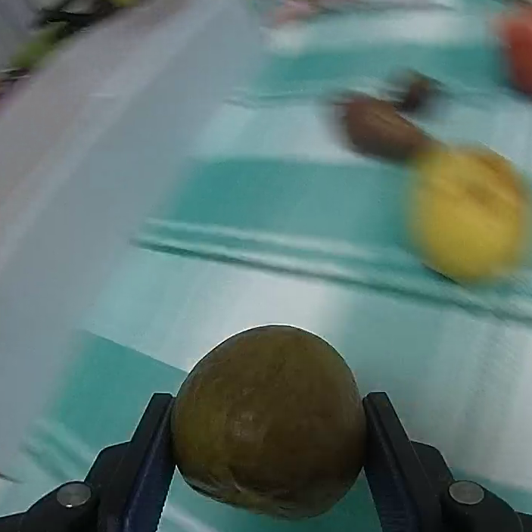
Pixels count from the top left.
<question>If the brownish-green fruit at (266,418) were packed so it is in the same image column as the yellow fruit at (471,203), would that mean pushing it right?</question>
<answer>yes</answer>
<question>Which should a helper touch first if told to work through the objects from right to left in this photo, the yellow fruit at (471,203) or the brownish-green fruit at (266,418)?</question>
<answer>the yellow fruit</answer>
